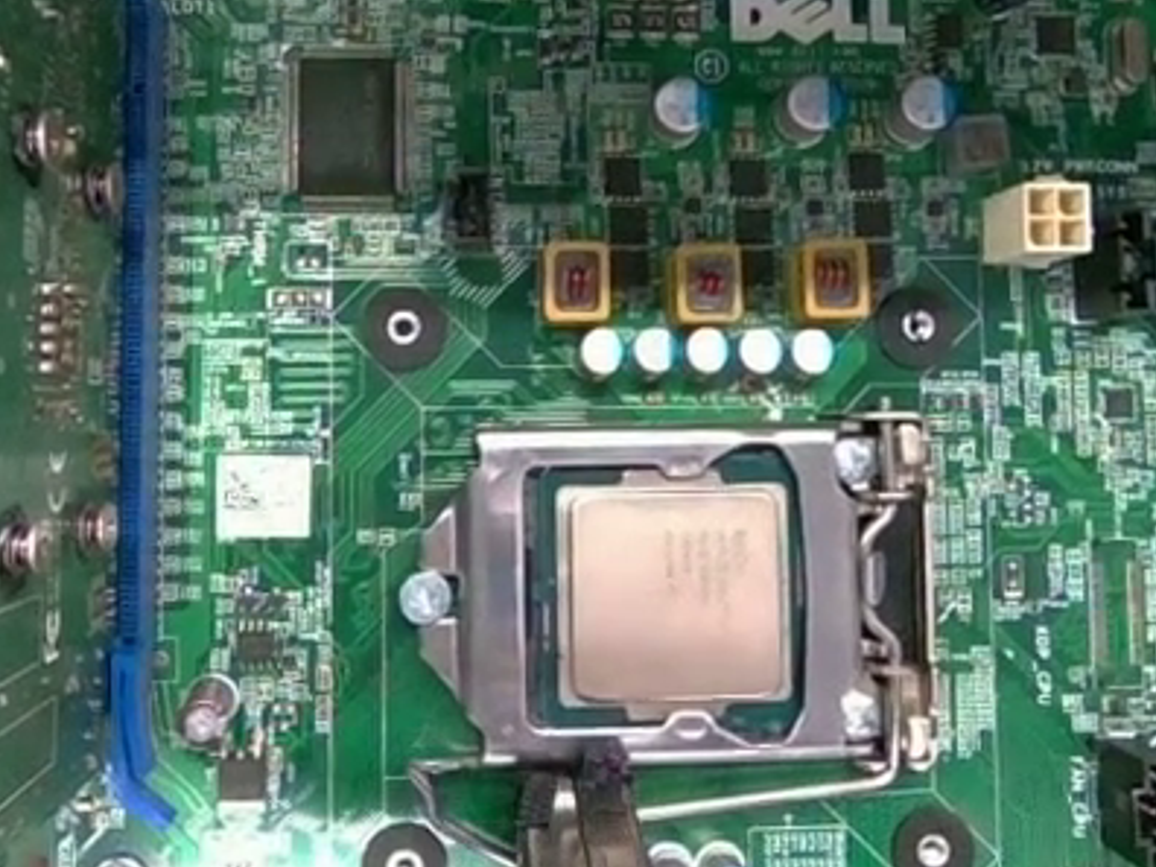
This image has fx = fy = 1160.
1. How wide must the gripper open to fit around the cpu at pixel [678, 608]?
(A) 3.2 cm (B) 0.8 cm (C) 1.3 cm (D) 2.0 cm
(A) 3.2 cm
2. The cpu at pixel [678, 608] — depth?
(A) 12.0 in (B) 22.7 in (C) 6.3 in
(C) 6.3 in
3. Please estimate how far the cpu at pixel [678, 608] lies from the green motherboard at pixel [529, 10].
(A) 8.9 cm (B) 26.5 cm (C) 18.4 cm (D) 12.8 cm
(A) 8.9 cm
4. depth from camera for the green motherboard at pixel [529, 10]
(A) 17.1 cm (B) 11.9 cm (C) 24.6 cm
(A) 17.1 cm
